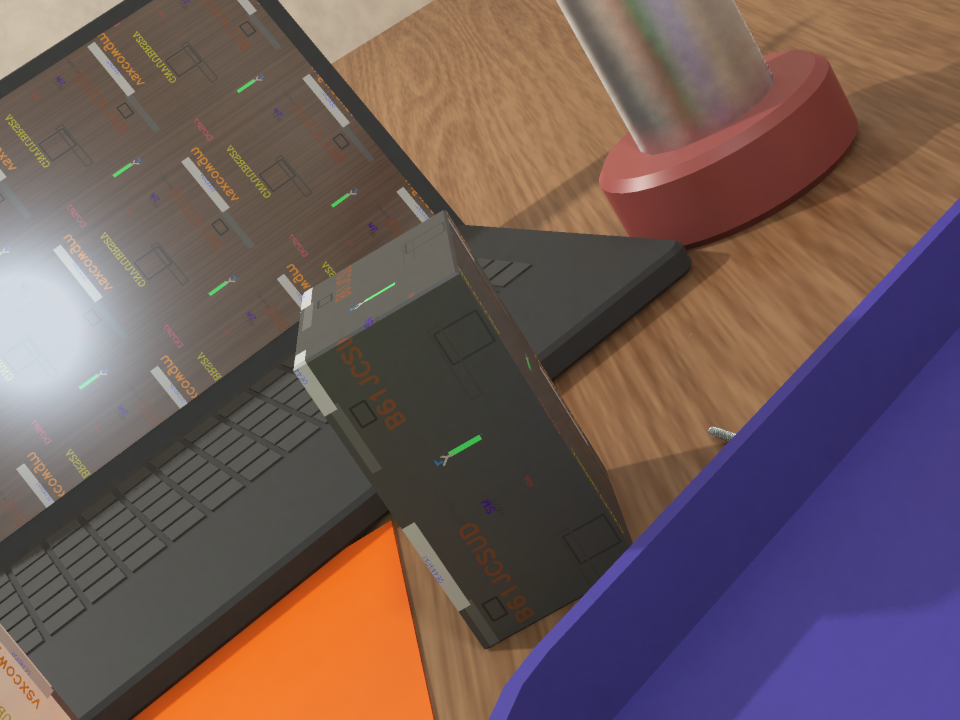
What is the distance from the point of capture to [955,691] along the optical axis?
1.003 feet

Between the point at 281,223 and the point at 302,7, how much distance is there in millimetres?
2336

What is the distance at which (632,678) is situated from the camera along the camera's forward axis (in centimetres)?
36.3

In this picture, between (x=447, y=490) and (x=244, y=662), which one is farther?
(x=244, y=662)

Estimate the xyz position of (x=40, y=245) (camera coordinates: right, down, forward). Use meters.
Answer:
(-0.209, -0.054, 0.725)

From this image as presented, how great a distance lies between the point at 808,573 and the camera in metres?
0.367

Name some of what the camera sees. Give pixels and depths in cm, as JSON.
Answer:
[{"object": "box", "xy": [460, 430], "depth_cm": 40.0}]

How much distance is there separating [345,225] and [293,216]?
2.6 centimetres

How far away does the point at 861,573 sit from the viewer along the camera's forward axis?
35.6 centimetres

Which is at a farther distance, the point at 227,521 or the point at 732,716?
the point at 227,521

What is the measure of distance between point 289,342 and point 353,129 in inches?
4.54

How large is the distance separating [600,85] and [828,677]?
24.58 inches

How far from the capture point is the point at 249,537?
0.555 meters

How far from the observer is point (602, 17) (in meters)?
0.579

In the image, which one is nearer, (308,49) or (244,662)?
(244,662)

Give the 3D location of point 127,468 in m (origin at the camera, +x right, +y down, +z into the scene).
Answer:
(-0.163, 0.050, 0.707)

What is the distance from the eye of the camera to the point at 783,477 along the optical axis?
39.1 cm

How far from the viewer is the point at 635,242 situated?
60.1 cm
